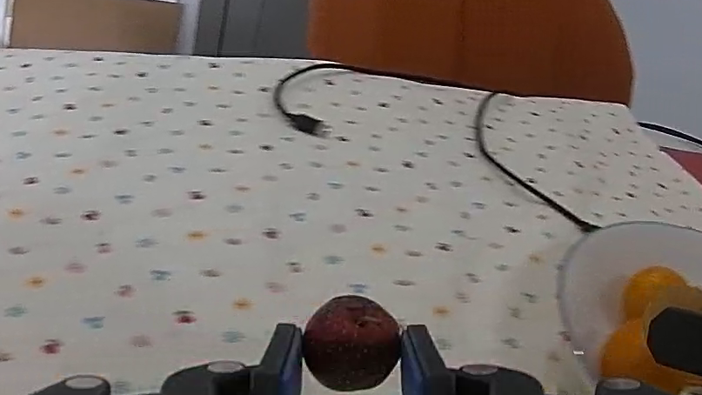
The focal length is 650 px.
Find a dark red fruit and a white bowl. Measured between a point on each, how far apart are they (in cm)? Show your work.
Dark red fruit: pixel (350, 338), depth: about 15.0 cm
White bowl: pixel (601, 264), depth: about 29.8 cm
Difference in the image plane: about 12.0 cm
Depth difference = 29.8 - 15.0 = 14.8 cm
Straight-line distance = sqrt(difference in the image plane^2 + depth difference^2) = sqrt(12.0^2 + 14.8^2) = 19.1 cm
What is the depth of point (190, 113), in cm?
41.2
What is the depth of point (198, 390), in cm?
9.5
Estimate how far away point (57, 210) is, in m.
0.292
